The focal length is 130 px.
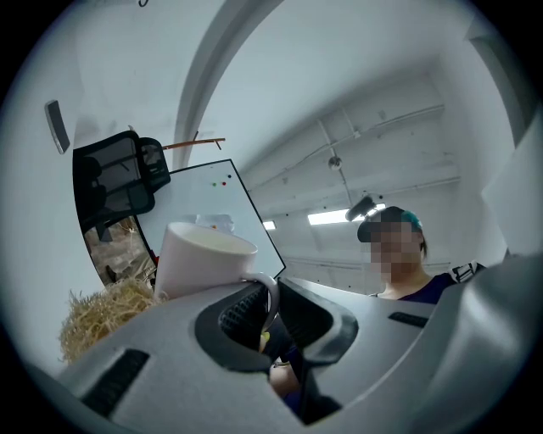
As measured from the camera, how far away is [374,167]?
4.943 ft

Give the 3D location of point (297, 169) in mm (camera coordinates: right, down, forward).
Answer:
(537, -935, 2486)

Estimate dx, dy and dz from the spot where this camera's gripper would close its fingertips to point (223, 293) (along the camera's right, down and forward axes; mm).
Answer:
(-38, -3, -38)

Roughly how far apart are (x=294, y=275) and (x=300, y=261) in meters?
0.936

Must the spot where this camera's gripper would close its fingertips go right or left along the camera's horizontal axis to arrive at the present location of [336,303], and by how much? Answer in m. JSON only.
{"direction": "right", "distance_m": 0.028}

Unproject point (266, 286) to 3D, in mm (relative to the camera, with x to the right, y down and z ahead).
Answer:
(-3, 57, 95)

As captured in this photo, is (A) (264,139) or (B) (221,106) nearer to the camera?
(B) (221,106)

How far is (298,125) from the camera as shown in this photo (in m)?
1.614

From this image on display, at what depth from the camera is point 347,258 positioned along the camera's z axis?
261.3 cm

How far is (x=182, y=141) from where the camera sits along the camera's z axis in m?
1.108

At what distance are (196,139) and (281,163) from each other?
5.575ft

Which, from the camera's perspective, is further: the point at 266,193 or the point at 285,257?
the point at 285,257

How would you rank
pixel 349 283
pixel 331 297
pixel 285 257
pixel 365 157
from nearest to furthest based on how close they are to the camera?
pixel 331 297 → pixel 365 157 → pixel 349 283 → pixel 285 257

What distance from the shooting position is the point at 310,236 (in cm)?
307.1

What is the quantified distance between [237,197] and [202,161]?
968 mm

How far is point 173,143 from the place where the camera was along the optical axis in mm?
1059

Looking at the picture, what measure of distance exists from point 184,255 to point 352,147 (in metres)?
2.245

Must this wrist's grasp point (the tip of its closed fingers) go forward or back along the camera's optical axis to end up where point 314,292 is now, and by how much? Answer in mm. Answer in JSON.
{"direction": "back", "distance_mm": 35}

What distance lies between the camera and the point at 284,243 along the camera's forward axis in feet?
12.610

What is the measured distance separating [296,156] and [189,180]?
6.025 feet

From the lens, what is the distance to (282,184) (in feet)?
9.589

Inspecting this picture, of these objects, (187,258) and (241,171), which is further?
(241,171)

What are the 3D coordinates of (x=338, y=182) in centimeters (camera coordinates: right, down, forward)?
(118.5, -56.5, 204.3)

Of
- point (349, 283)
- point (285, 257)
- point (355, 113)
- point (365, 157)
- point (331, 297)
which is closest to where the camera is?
point (331, 297)

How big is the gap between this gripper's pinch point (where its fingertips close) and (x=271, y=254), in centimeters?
108.7

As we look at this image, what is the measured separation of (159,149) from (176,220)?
489 millimetres

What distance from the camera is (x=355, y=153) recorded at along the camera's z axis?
5.298 feet
